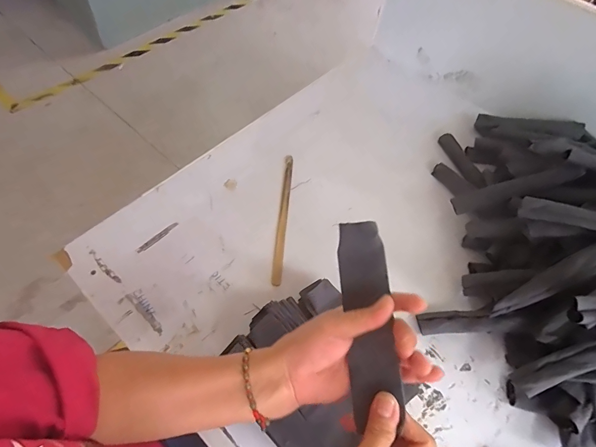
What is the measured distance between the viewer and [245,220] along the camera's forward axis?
0.638m

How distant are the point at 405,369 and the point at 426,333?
0.253 metres

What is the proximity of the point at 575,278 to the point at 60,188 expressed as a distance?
201.9 cm

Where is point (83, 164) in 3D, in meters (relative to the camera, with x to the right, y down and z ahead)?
(-1.102, -0.304, 1.805)

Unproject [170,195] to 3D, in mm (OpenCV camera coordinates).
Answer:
(-232, -50, 641)

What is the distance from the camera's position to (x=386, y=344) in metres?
0.322

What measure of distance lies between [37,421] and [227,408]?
148 mm

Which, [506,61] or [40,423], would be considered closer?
[40,423]

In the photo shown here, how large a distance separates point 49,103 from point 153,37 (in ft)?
2.420

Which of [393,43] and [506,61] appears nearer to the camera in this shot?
[506,61]

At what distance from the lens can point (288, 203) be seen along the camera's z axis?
26.14 inches

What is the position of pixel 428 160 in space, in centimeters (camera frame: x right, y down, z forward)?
(26.6, -13.0, 75.7)

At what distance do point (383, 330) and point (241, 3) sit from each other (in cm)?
265.9

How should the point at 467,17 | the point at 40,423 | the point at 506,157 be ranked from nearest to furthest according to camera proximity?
the point at 40,423, the point at 506,157, the point at 467,17

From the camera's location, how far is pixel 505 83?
80.1cm

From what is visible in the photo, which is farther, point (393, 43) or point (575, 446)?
point (393, 43)

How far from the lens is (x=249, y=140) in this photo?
73.2 cm

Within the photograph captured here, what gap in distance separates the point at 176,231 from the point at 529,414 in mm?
595

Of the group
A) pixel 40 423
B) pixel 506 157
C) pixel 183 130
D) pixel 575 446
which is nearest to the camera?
pixel 40 423

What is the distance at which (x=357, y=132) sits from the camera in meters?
0.791

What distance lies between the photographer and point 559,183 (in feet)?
1.912

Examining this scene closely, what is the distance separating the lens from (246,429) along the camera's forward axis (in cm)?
46.9

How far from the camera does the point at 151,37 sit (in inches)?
85.44
